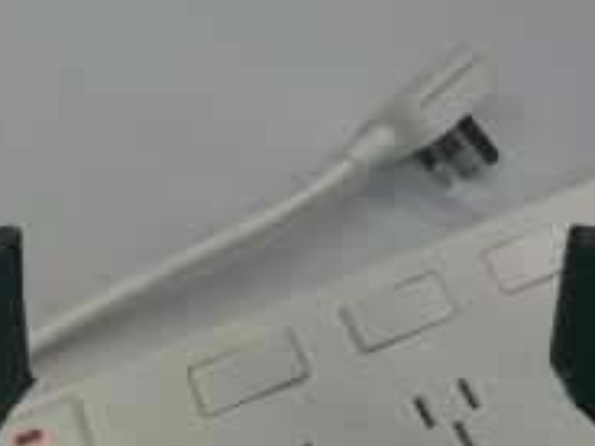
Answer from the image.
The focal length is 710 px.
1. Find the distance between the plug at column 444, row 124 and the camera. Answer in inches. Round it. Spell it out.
Eight inches
